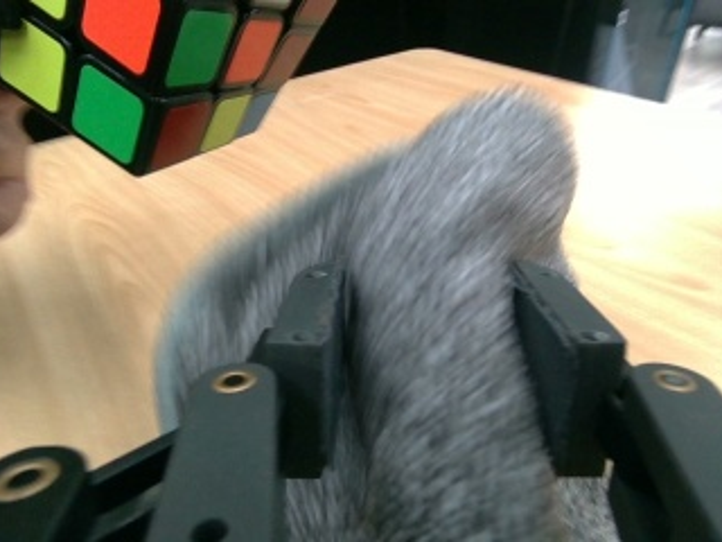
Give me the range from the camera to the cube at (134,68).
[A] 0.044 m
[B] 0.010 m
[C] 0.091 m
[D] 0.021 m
[C]
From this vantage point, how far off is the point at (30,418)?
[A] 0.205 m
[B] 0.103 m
[A]
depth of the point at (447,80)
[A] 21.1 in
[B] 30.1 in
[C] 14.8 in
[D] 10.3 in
[A]
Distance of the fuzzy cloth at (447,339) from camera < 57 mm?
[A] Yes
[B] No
[B]
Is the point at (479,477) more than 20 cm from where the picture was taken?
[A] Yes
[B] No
[B]
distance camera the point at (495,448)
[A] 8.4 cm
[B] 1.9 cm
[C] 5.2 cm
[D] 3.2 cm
[A]
